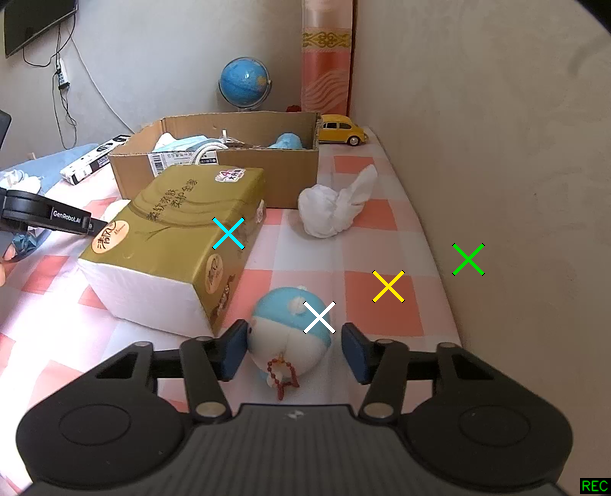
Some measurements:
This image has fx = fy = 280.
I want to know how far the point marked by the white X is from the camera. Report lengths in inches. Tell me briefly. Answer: Looks like 5.1 inches.
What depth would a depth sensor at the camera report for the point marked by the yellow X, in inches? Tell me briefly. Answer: Around 8.3 inches.
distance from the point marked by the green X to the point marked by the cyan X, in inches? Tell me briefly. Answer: That's roughly 6.7 inches.
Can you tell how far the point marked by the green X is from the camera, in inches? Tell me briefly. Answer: Close to 7.2 inches.
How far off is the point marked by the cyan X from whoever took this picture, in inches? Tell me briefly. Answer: Estimated at 7.0 inches.
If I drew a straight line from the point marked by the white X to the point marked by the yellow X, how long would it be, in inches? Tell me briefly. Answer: Somewhere around 4.0 inches.
